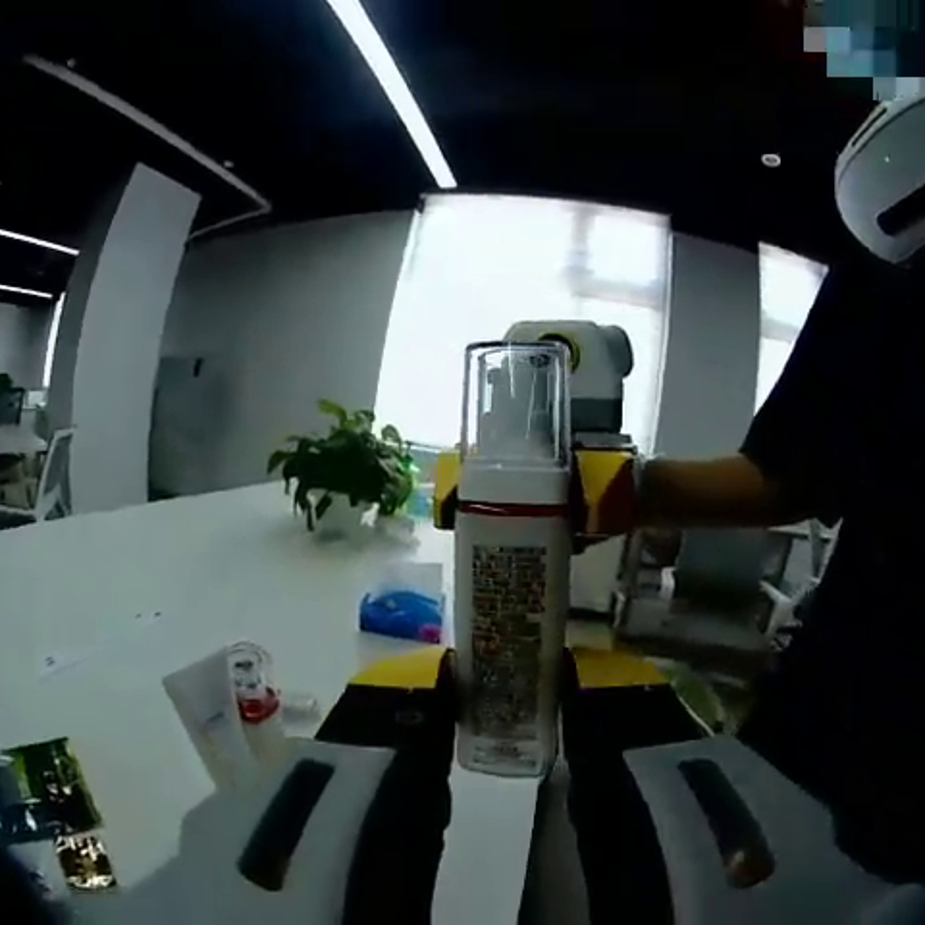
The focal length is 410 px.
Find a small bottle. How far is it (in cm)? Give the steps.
Pixel: (513, 530)
Opposite edges: (455, 558), (569, 558)
Size in the image = 569 - 455 = 114 px
Physical size ≈ 2.6 cm
Depth = focal length · physical size / size in the image = 410 · 2.6 / 114 = 9.4 cm
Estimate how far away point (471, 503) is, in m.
0.091
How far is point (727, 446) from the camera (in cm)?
233.0
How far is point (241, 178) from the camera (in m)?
1.942
